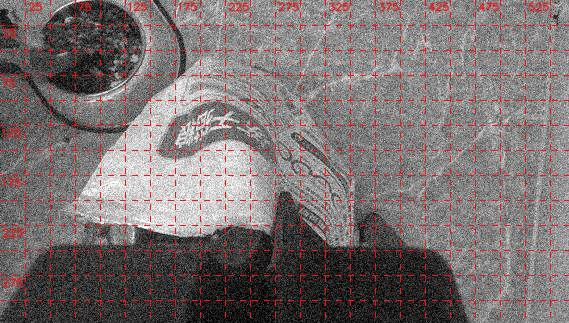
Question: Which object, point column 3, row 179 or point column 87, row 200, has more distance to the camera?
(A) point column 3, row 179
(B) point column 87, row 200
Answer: A

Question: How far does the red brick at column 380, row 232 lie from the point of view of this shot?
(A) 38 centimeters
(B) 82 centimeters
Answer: A

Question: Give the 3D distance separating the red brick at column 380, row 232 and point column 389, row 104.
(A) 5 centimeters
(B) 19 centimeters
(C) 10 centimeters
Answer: B

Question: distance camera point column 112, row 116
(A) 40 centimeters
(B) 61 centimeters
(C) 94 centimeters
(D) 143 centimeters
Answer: A

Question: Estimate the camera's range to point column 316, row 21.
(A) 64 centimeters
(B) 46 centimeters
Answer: B

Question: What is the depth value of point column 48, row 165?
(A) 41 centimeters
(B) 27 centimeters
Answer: A

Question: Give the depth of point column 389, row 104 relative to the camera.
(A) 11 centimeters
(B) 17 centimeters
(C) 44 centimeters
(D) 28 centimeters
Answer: C

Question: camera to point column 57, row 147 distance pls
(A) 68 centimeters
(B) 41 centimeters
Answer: B

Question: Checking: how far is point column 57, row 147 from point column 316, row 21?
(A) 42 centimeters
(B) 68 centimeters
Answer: A

